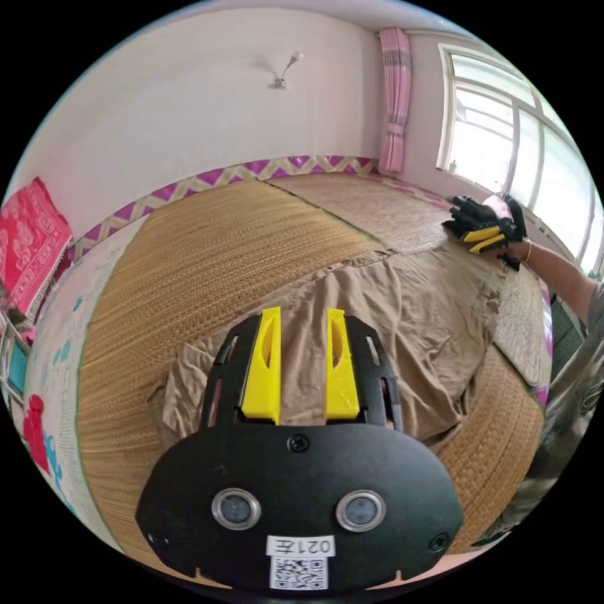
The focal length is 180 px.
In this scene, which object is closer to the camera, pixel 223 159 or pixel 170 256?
pixel 170 256

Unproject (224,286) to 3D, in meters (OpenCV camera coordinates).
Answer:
(-0.218, -0.059, 0.457)

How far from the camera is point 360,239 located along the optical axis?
0.633 meters

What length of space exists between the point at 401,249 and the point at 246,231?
617mm

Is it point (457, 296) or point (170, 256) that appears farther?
point (170, 256)

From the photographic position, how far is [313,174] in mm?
1701

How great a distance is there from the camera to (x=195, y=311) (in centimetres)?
39.8

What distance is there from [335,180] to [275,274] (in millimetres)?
1550

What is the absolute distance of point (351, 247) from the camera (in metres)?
0.589

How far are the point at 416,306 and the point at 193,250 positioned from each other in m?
0.785

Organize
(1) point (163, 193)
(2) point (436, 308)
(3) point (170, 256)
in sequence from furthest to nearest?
(1) point (163, 193) → (3) point (170, 256) → (2) point (436, 308)

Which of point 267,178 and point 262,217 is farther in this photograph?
point 267,178

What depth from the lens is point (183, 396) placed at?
251mm

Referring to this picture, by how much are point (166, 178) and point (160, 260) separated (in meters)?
1.381

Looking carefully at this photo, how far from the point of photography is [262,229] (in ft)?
2.242

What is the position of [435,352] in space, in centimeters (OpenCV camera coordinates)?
(26.7, 9.1, 29.7)

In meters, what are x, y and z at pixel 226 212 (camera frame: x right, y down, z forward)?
(-0.442, -0.541, 0.871)

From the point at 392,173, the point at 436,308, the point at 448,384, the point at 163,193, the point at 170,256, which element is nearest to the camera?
the point at 448,384

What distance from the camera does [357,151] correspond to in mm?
1851

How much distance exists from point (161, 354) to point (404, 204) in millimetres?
1565

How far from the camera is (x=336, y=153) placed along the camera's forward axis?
1.774m

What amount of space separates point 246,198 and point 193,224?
0.418 m

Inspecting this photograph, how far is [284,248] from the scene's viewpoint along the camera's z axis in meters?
0.577
